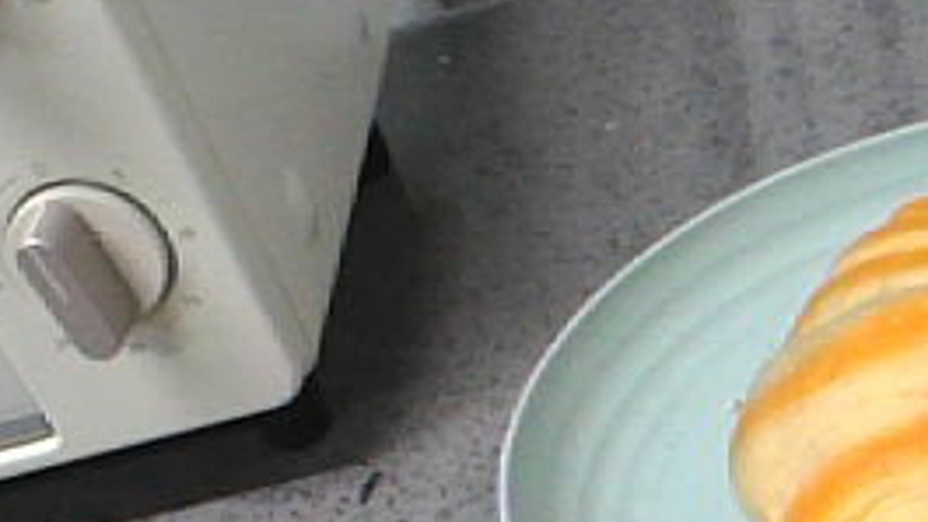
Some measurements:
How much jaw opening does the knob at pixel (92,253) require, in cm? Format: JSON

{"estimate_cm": 3.6}

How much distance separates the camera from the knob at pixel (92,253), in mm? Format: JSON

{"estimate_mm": 383}

